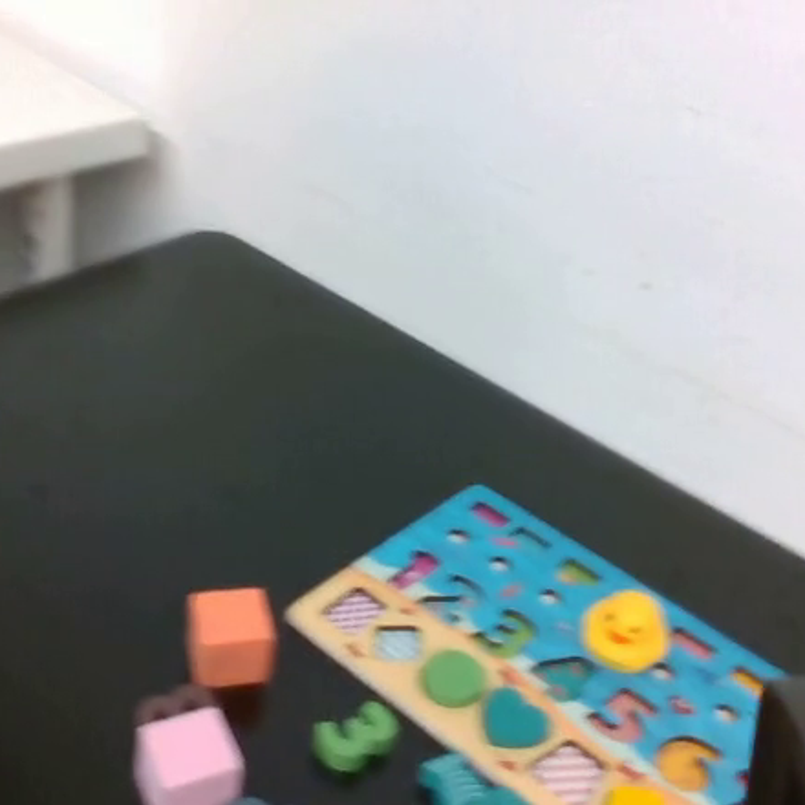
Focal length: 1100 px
How much is the width of the orange cube at pixel (229, 633)?
Answer: 4.5 centimetres
what is distance of the board at pixel (443, 524) to the camera
Answer: 70.9 centimetres
How far off is the orange cube at pixel (229, 633) from whoever took this picture?
Answer: 56.6 centimetres
